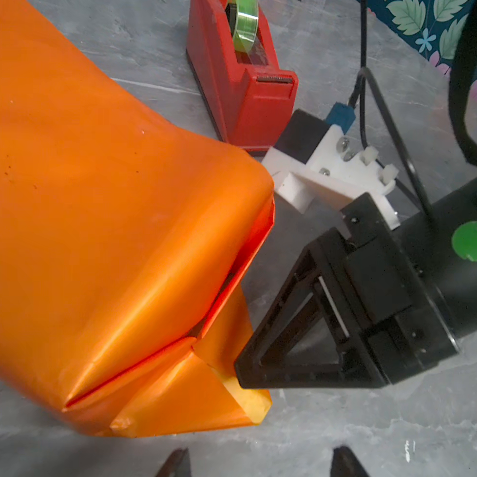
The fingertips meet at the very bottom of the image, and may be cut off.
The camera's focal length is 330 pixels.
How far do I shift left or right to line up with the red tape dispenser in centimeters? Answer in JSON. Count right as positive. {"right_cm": -1.5}
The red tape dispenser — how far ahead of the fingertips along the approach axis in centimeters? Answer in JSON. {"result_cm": 22.3}
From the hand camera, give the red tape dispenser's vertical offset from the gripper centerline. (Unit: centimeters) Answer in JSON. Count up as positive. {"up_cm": 9.5}
